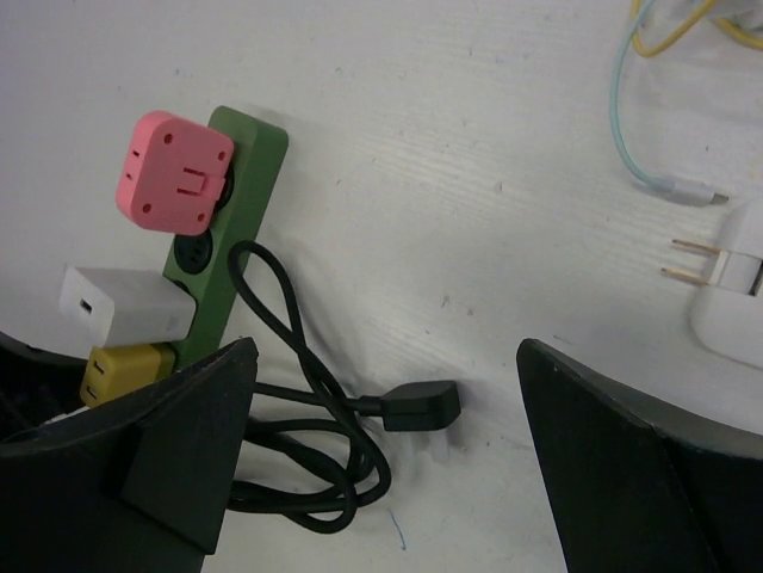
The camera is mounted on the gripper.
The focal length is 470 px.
Prompt: If grasping right here misses the pink plug, was the gripper too far to the right or left in the camera view?
Options: right | left
Response: right

Prompt: In pixel coordinates with the origin at the top-left and y increasing downward, which has the larger y value: the pink plug or the white adapter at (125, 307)?
Options: the pink plug | the white adapter
Response: the white adapter

Prompt: To move the white adapter off the picture by the shortest route, should it be slid left or right?
Options: left | right
Response: left

Prompt: To make the centring error on the pink plug worse, should the camera be rotated right or left?
Options: right | left
Response: right

Prompt: Which of the pink plug or the white adapter has the larger y coordinate if y increases upward in the image?
Options: the white adapter | the pink plug
Response: the pink plug

